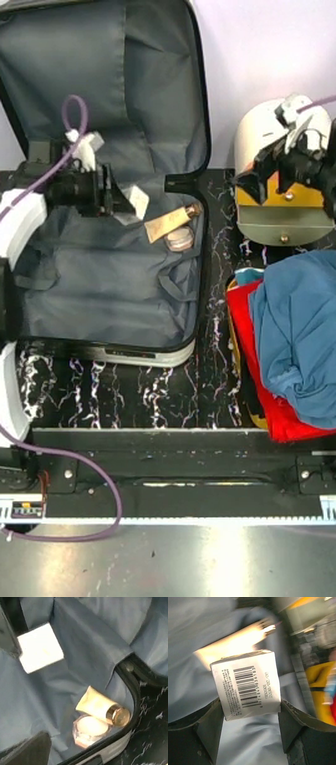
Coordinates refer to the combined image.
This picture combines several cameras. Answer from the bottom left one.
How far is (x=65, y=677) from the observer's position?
53.6 cm

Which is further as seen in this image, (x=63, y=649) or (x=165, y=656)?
(x=63, y=649)

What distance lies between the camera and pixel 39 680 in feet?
1.747

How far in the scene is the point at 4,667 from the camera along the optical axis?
551 mm

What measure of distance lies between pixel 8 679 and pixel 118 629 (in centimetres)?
24.3

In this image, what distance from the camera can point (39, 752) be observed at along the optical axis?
0.131 meters

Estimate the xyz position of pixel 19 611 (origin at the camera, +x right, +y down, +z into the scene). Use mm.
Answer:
(-91, -99, 390)

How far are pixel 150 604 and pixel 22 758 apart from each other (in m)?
0.386

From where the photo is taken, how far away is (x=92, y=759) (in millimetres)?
355

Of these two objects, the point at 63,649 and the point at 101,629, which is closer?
the point at 101,629

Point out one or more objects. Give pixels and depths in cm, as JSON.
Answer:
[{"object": "cream tube", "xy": [100, 705], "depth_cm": 41.0}, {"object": "round jar", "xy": [90, 728], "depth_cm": 42.2}]

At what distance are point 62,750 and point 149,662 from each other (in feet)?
0.665

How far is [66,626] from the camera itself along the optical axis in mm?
521

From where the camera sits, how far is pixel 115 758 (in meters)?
0.435

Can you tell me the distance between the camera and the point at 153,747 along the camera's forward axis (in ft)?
1.436

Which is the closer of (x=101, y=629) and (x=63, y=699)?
(x=101, y=629)

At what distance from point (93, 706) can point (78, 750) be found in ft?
0.253

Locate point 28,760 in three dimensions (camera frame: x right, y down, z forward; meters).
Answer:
(-0.025, 0.036, 0.116)
